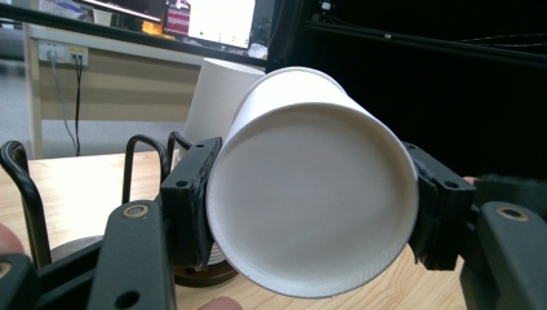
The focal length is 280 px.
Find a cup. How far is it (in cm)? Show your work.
Pixel: (310, 194)
Edge pixels: (237, 270), (372, 116)
Span in pixels = sqrt((372 - 237)**2 + (270 - 116)**2) = 205 px
Physical span ~ 5.7 cm
Distance = focal length * physical span / span in pixels = 280 * 5.7 / 205 = 7.8 cm
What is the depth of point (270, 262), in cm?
8.5
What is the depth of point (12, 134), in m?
1.653
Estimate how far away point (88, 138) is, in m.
1.880
